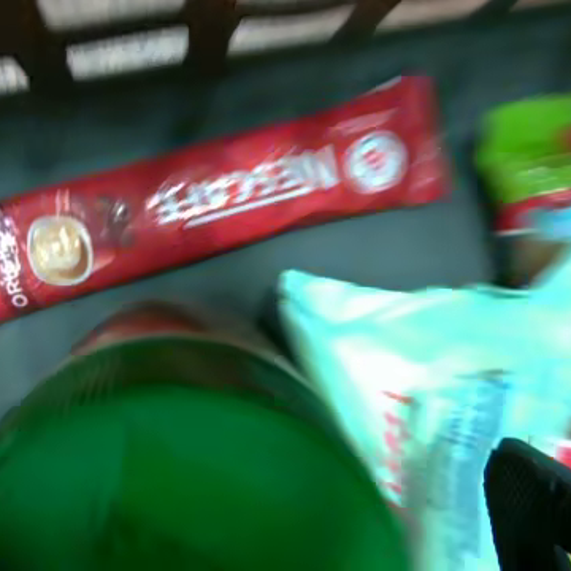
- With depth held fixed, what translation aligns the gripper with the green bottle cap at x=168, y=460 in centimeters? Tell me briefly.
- Roughly 0.6 centimetres to the left and 2.8 centimetres up.
